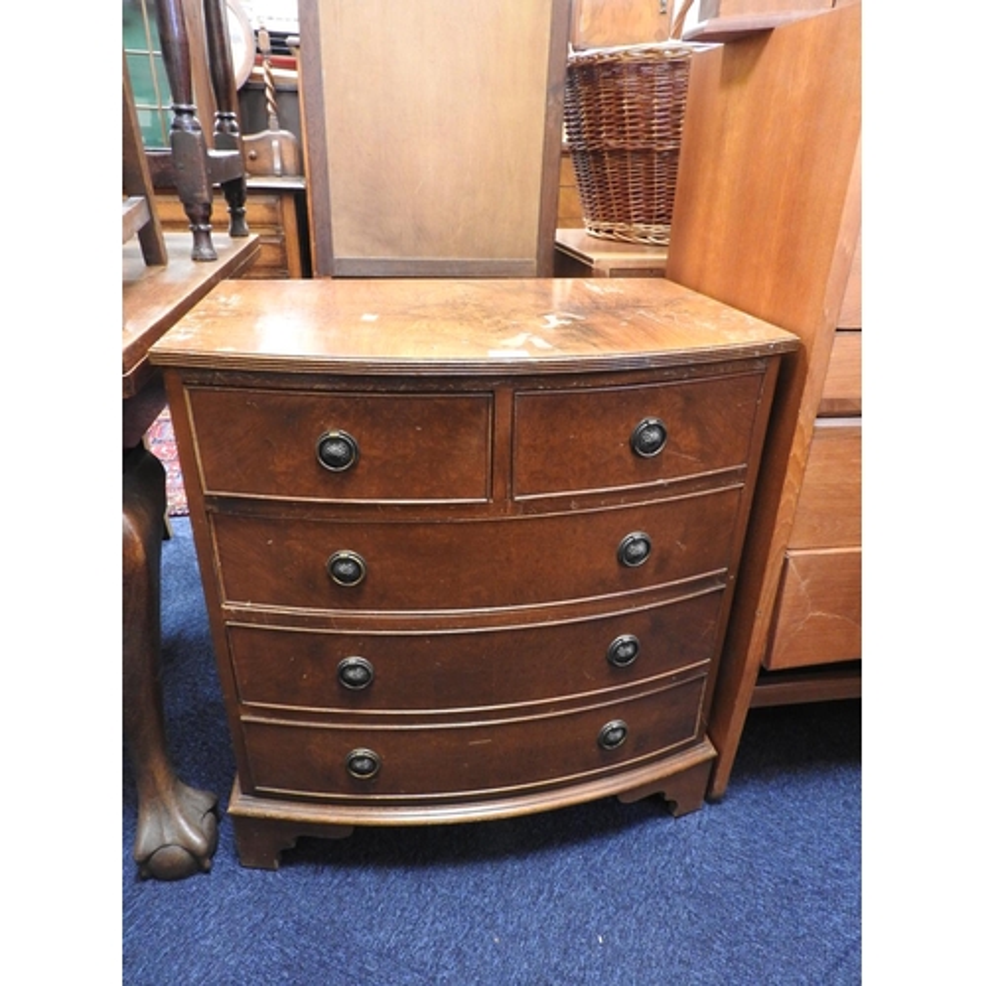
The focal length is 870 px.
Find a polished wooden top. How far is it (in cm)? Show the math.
Location: (464, 326)
Endpoints: (156, 344), (795, 338)
Span in the image = √((795 − 156)² + (344 − 338)²) = 639 px
Actual span ≈ 73.6 cm
Distance from the camera = focal length × actual span / span in the image = 870 × 73.6 / 639 = 100.2 cm
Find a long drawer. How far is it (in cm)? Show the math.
Location: (472, 555)
Endpoints: (219, 570), (732, 543)
Span in the image = √((732 − 219)² + (570 − 543)²) = 514 px
Actual span ≈ 59.5 cm
Distance from the camera = focal length × actual span / span in the image = 870 × 59.5 / 514 = 100.7 cm
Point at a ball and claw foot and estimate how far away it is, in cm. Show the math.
Location: (176, 835)
Endpoints: (154, 878), (198, 791)
Span in the image = √((198 − 154)² + (878 − 791)²) = 97 px
Actual span ≈ 13.0 cm
Distance from the camera = focal length × actual span / span in the image = 870 × 13.0 / 97 = 116.6 cm
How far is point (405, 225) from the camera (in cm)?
145.9
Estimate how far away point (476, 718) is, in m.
1.108
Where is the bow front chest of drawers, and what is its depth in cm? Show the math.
Location: (466, 541)
Endpoints: (229, 701), (785, 334)
Span in the image = √((785 − 229)² + (701 − 334)²) = 666 px
Actual span ≈ 78.3 cm
Distance from the camera = focal length × actual span / span in the image = 870 × 78.3 / 666 = 102.3 cm
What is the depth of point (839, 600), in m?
1.179
